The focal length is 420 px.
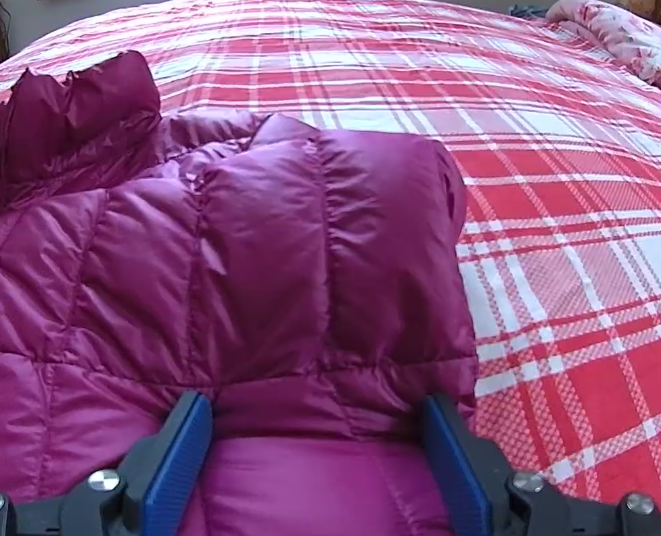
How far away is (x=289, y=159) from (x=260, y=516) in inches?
4.67

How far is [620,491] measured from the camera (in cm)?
10.6

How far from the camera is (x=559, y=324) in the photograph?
159 millimetres

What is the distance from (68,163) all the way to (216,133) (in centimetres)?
8.8

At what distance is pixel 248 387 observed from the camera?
0.113 meters

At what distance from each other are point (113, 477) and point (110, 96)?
0.207 m

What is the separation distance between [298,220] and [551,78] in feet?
1.624

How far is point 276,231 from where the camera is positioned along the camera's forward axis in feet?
0.431

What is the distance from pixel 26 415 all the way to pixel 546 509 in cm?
13.2

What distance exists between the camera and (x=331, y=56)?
1.338 feet

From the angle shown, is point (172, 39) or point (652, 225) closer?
point (652, 225)

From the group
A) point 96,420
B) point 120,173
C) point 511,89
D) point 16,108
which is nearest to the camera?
point 96,420

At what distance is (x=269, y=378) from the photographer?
11.4 cm

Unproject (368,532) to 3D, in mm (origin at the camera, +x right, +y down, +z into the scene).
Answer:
(10, 62, 84)

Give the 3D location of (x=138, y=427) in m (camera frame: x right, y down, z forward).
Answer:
(-0.054, 0.044, 0.102)

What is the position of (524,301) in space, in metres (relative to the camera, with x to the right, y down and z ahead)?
(0.085, 0.013, 0.169)

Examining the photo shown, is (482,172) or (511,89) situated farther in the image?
(511,89)

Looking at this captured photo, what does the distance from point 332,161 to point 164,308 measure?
0.077 m

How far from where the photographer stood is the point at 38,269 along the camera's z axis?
0.407 ft

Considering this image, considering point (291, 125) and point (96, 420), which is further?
point (291, 125)

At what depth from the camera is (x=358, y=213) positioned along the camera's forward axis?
0.437 feet

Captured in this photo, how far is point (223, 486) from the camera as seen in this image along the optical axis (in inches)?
3.65

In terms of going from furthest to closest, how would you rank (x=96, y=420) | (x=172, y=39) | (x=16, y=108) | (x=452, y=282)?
(x=172, y=39), (x=16, y=108), (x=452, y=282), (x=96, y=420)
